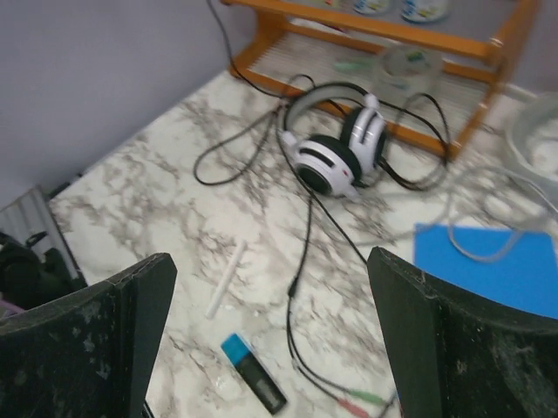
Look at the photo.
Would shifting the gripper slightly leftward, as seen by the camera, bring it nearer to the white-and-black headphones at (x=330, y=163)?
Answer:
no
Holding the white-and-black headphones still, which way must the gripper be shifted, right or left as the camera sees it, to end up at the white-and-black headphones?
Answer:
right
